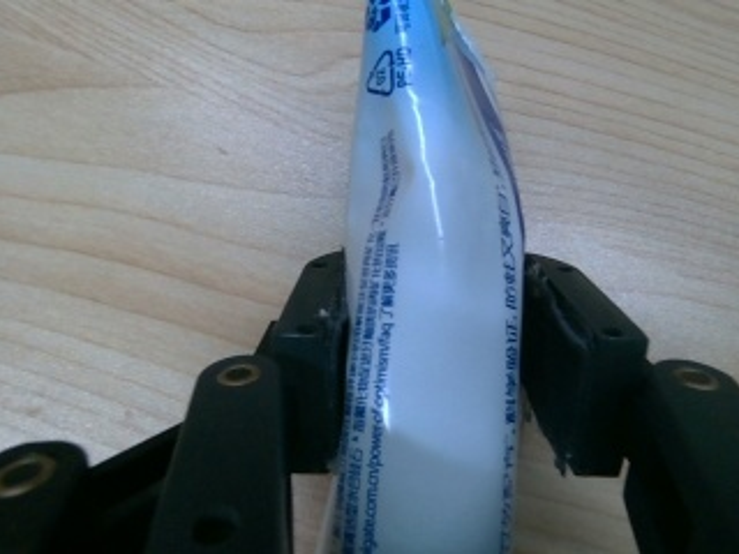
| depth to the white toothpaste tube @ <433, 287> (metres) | 0.07 |
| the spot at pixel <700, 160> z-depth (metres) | 0.12 |
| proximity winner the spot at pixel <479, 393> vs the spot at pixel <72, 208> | spot at pixel <479, 393> |
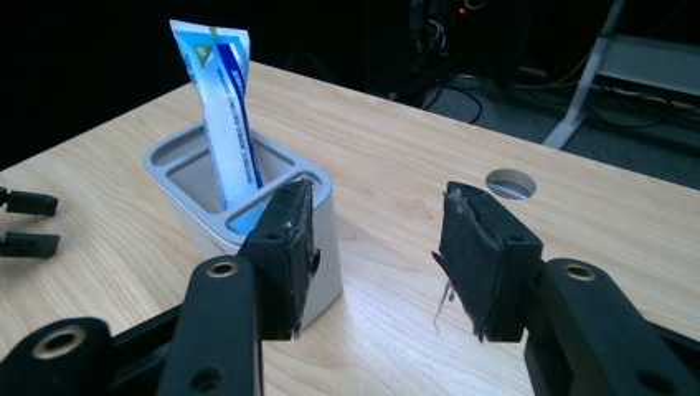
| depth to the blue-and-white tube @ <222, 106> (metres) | 0.23 |
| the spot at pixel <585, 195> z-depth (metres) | 0.36 |
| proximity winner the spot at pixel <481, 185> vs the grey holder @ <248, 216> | grey holder @ <248, 216> |
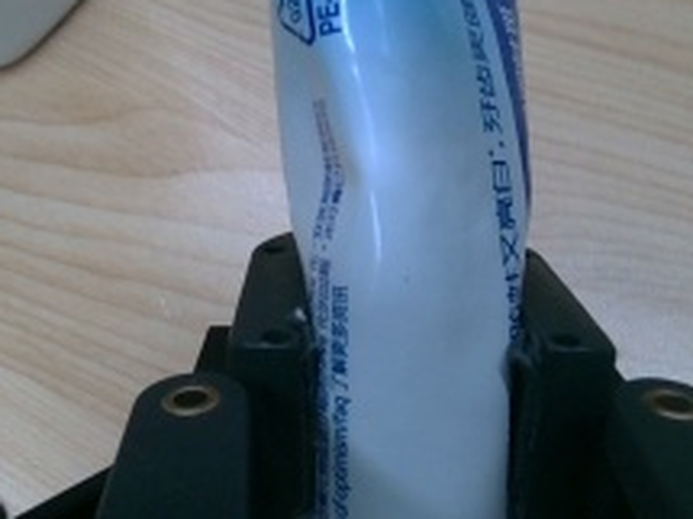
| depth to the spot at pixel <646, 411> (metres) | 0.07 |
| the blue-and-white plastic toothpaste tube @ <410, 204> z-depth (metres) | 0.08 |
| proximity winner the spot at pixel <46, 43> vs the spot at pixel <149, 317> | spot at pixel <149, 317> |
